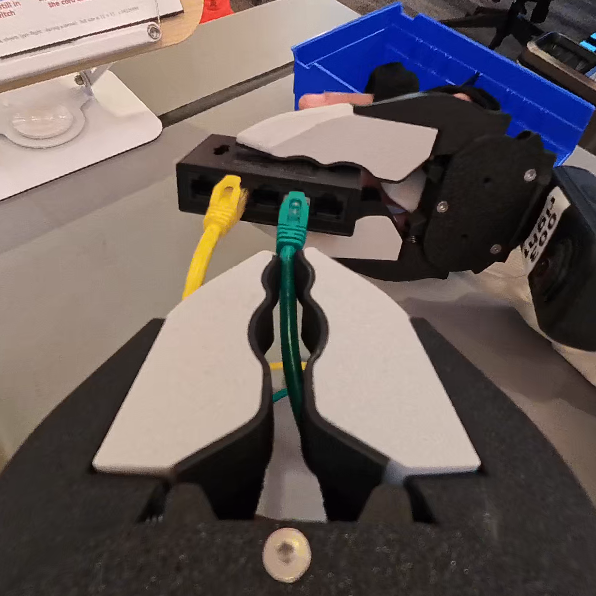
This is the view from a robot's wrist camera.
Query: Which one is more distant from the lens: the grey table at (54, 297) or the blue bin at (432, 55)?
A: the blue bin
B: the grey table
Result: A: the blue bin
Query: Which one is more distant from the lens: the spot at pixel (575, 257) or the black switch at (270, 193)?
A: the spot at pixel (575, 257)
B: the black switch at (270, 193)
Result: B: the black switch at (270, 193)
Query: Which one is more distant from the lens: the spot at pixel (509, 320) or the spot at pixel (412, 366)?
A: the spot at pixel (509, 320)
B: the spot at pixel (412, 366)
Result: A: the spot at pixel (509, 320)
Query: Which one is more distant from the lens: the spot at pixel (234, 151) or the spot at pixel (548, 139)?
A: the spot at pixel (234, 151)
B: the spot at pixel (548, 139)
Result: B: the spot at pixel (548, 139)
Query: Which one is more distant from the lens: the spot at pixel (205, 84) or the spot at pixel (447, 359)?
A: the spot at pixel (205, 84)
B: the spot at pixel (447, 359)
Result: A: the spot at pixel (205, 84)
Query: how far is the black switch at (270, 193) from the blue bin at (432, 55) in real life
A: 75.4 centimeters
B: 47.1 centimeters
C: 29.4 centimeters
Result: B: 47.1 centimeters
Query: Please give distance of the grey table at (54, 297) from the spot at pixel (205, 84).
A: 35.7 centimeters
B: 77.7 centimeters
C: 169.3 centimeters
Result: A: 35.7 centimeters
